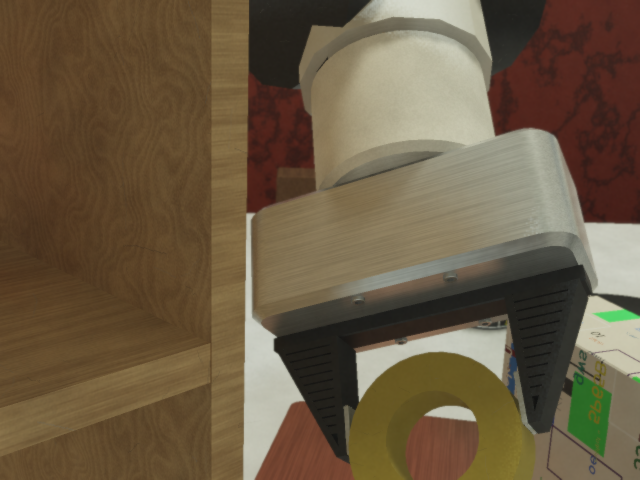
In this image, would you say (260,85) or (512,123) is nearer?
(260,85)

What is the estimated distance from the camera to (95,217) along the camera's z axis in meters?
0.263

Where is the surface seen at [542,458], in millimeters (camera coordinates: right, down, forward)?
(115, 113, 429)

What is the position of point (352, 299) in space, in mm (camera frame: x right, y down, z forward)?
(11, 21, 291)

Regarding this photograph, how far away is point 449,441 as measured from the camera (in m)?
0.586

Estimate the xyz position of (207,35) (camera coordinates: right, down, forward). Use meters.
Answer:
(-0.028, -0.051, 0.208)

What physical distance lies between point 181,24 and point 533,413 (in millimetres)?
159

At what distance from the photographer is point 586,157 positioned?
390.2 centimetres

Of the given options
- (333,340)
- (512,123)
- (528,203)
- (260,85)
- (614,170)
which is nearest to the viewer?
(528,203)

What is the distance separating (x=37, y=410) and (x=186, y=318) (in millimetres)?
52

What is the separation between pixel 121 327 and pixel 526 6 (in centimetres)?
24.8

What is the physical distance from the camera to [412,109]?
0.304m

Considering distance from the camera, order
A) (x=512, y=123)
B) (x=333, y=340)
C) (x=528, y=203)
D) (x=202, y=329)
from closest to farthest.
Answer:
(x=202, y=329)
(x=528, y=203)
(x=333, y=340)
(x=512, y=123)

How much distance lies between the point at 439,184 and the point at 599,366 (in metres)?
0.150

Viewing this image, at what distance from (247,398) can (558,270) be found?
15.87 inches

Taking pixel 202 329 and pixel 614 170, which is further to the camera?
pixel 614 170

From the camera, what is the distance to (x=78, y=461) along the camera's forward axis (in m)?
0.300

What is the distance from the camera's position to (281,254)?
1.007 feet

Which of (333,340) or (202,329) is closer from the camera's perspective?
(202,329)

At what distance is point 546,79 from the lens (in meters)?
3.693

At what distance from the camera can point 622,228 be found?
1.213 meters

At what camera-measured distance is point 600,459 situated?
38.7 cm

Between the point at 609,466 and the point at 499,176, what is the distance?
0.579 ft
